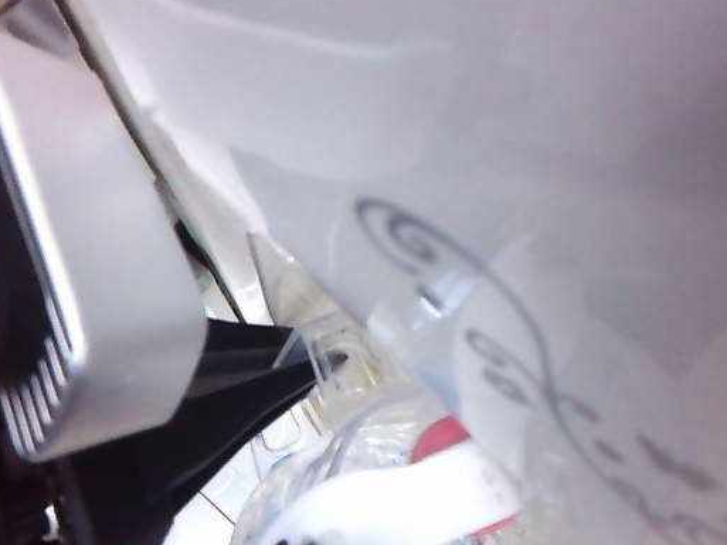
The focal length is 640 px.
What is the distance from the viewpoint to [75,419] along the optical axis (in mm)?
87

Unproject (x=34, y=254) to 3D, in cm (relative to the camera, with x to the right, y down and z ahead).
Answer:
(-3.9, -0.2, 7.6)

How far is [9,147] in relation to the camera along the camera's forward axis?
79 millimetres

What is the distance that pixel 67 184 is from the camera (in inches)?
3.22

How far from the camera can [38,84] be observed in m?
0.091

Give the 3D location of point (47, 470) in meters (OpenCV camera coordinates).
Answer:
(-0.065, 0.041, 0.131)

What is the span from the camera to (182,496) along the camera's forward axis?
15.0 centimetres

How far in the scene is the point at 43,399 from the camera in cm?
8.3

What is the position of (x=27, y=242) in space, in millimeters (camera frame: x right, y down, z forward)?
(-40, -4, 76)

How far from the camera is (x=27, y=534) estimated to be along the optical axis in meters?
0.128

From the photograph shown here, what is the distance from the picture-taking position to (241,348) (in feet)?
0.595

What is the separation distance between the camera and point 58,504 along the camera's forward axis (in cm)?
13.1
